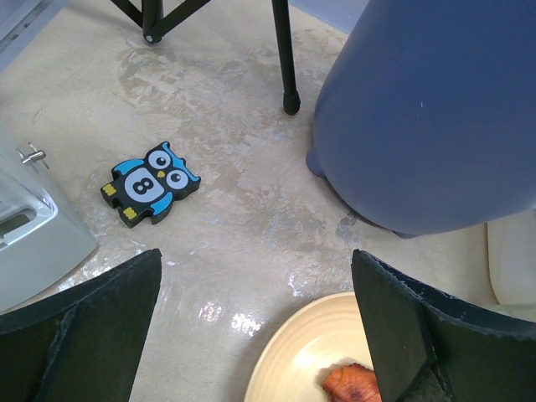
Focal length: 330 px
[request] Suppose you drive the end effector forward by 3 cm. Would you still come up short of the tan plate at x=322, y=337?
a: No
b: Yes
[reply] a
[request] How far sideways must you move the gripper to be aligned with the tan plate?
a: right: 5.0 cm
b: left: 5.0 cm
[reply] a
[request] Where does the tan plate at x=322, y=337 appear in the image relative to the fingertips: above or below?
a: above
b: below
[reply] b
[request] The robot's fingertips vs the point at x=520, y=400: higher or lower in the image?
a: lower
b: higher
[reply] b
